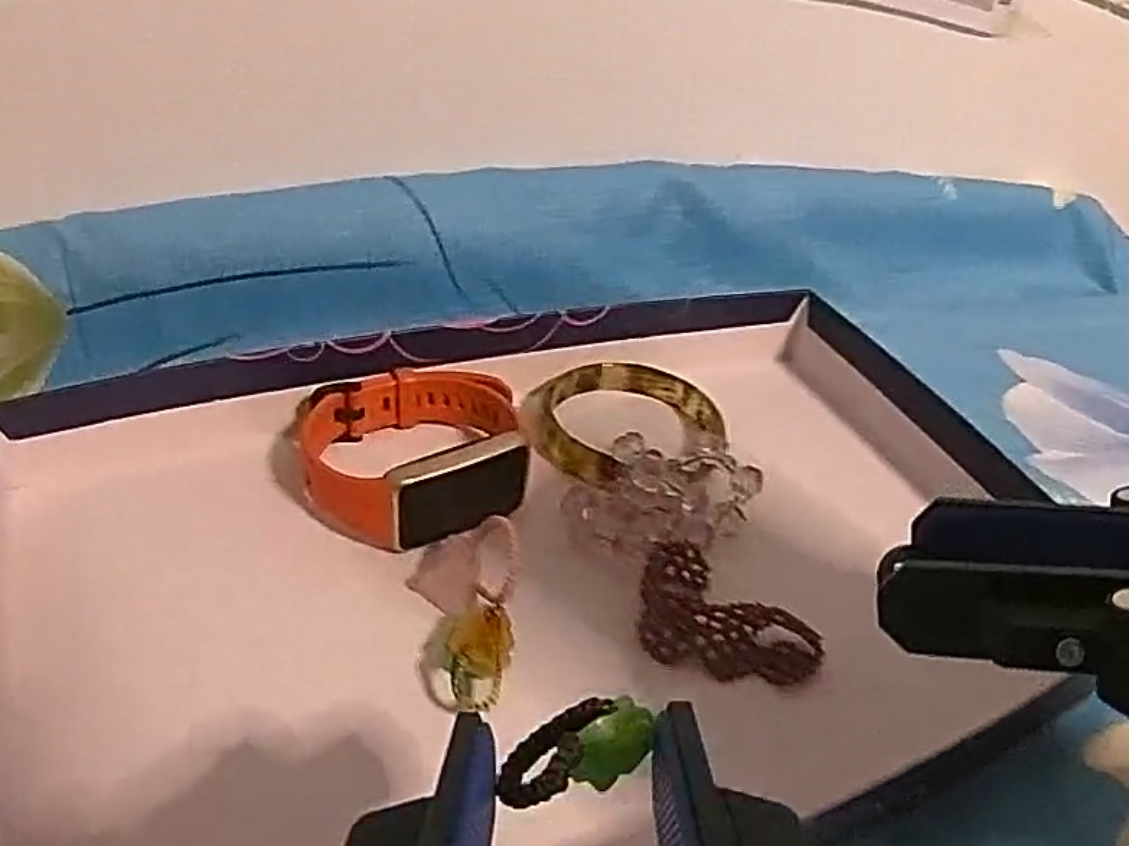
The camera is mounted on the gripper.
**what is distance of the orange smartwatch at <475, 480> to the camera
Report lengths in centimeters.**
The depth is 23 centimeters.

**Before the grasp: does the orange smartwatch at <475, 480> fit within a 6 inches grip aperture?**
Yes.

